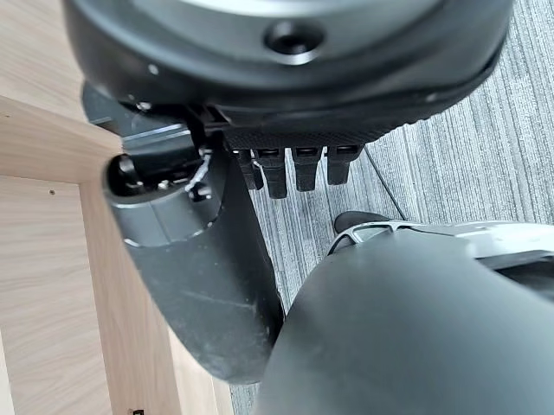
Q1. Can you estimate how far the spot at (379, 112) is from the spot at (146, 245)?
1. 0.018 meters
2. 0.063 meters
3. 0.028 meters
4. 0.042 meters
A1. 2. 0.063 meters

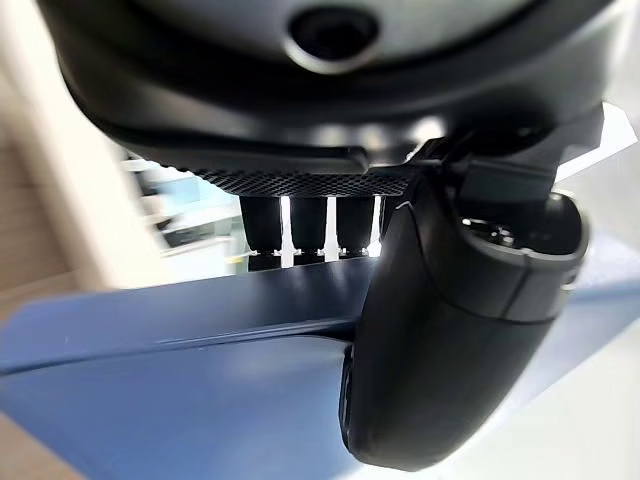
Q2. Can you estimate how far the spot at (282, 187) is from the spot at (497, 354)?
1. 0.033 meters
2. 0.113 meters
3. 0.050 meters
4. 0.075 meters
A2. 4. 0.075 meters

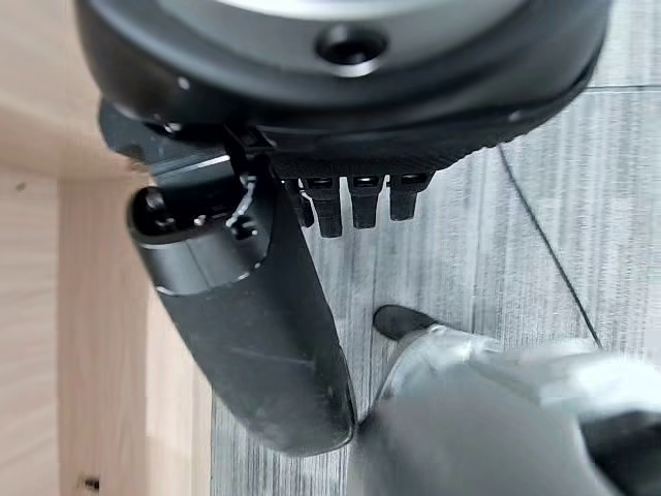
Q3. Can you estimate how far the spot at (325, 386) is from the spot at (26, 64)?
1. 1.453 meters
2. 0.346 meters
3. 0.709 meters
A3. 2. 0.346 meters

